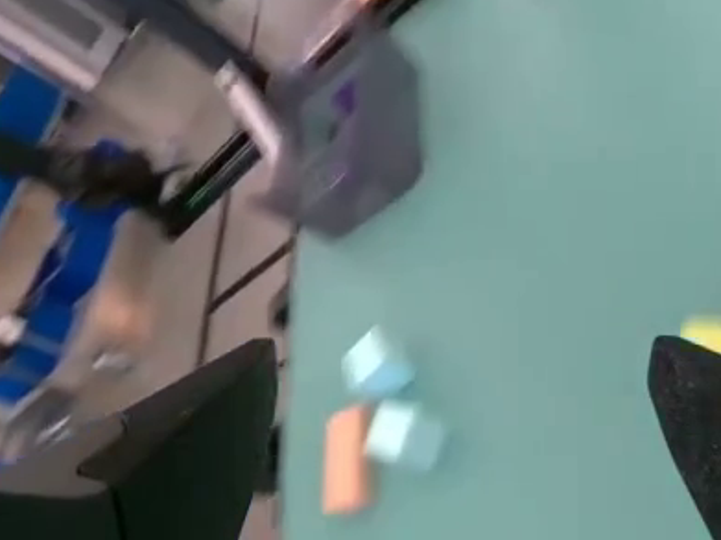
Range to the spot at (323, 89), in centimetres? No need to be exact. It's roughly 62 cm from the lens.
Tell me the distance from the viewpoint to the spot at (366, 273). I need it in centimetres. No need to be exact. 48 cm, roughly.
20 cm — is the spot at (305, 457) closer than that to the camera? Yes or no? No
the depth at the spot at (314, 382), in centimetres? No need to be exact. The spot at (314, 382) sits about 47 cm away.
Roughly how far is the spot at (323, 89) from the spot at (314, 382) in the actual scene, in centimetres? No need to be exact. Estimated: 31 cm.
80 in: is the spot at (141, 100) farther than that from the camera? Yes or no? Yes
